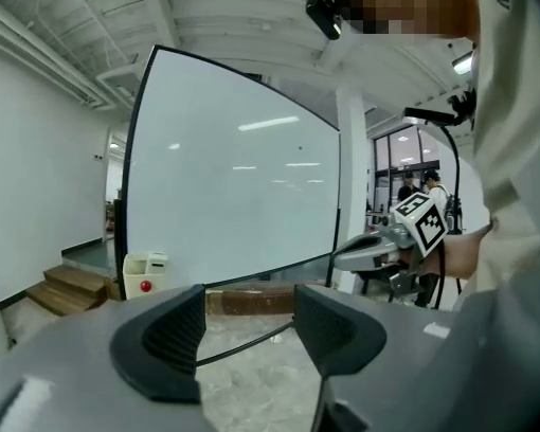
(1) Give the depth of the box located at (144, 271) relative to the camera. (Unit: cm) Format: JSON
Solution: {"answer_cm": 36.2}
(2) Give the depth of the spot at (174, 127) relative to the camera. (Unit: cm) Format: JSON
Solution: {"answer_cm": 42.1}
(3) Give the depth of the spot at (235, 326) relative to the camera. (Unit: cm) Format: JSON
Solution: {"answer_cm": 132.0}
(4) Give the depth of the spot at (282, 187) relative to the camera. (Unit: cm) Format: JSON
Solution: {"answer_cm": 75.0}
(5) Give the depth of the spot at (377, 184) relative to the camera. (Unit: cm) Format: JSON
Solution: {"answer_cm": 685.3}
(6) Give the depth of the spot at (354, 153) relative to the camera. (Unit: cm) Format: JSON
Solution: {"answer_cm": 155.3}
